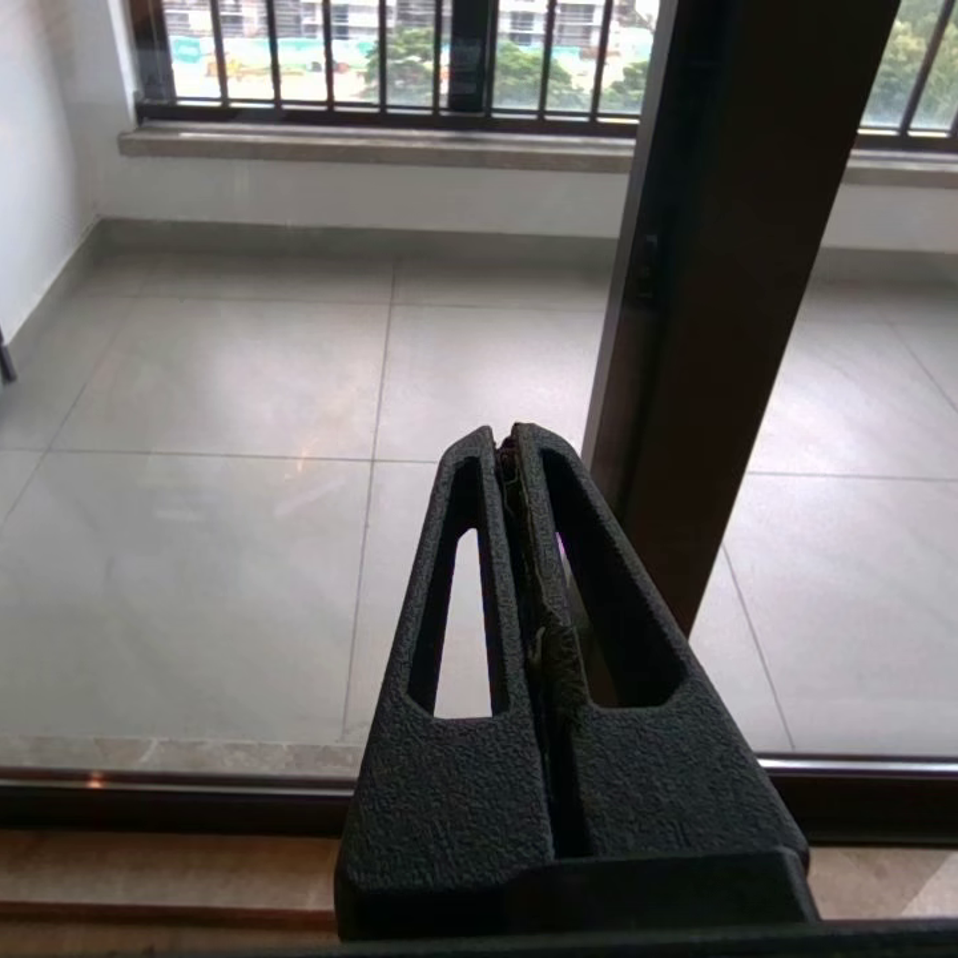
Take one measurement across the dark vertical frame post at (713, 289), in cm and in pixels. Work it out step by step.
True span ~ 12.2 cm
Opposite edges: (619, 258), (795, 316)
Span in pixels = sqrt((795 - 619)**2 + (316 - 258)**2) = 185 px
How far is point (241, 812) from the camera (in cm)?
102.9
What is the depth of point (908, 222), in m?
2.115
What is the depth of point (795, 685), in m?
1.245
